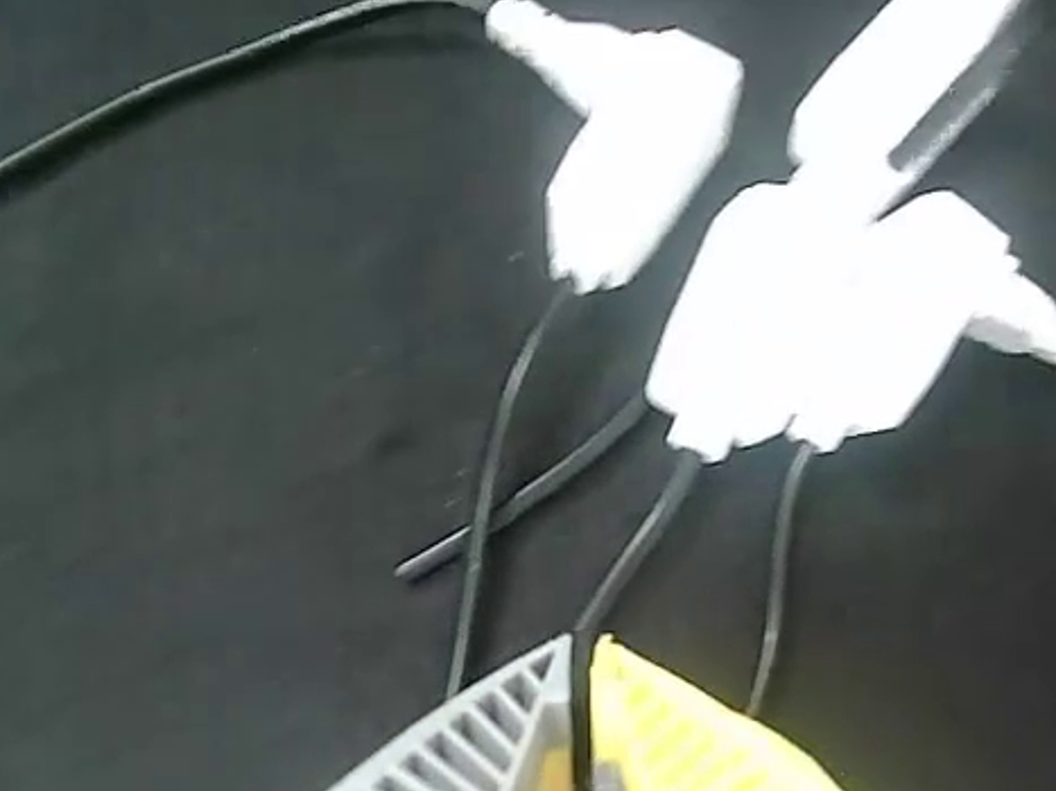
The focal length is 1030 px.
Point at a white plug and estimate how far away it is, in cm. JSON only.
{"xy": [656, 93], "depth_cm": 21.7}
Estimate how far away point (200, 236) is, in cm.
22.9
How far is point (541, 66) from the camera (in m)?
0.241
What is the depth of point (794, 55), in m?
0.253
